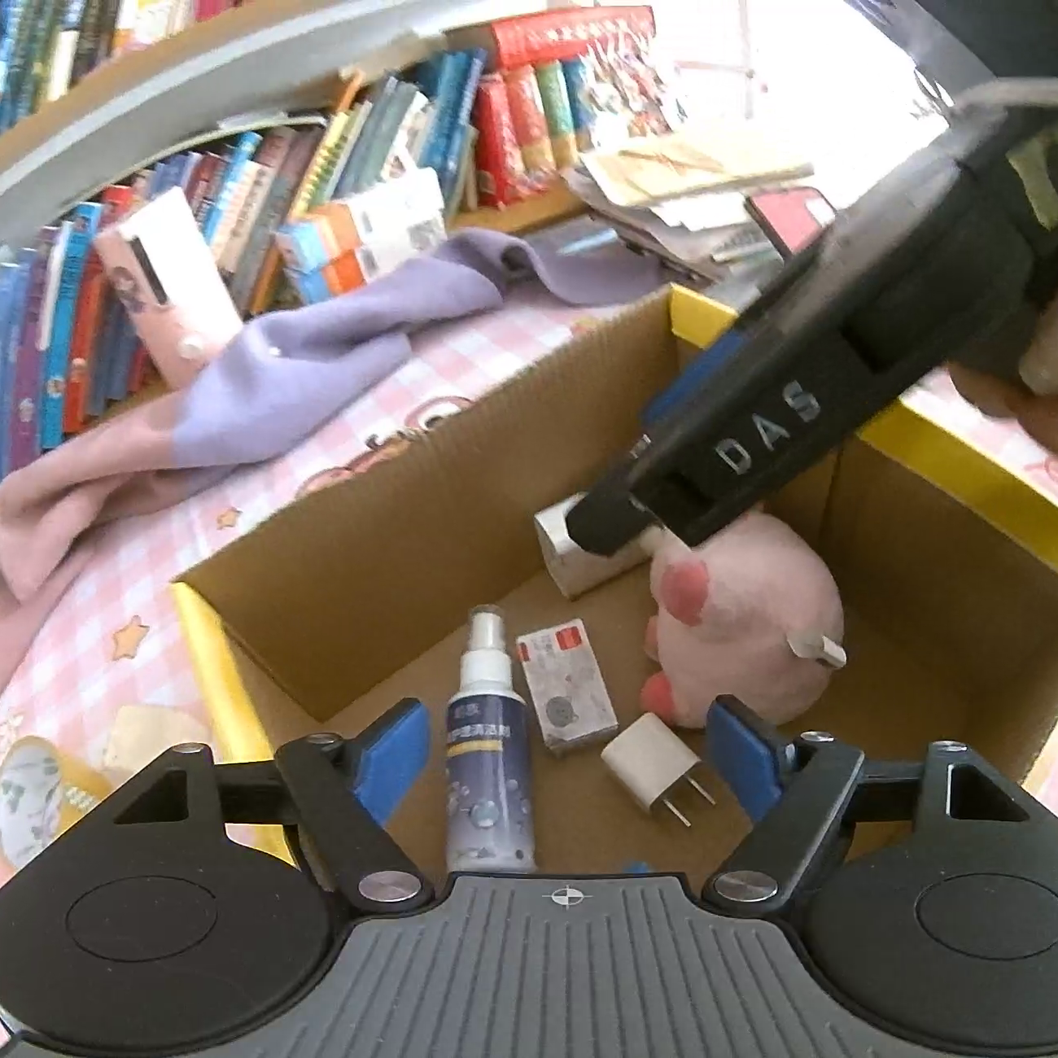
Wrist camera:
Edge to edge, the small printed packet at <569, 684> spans three centimetres.
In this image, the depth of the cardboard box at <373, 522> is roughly twenty-three centimetres.
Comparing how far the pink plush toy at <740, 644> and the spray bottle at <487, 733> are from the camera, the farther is the spray bottle.
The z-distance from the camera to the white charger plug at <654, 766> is twenty-two centimetres.
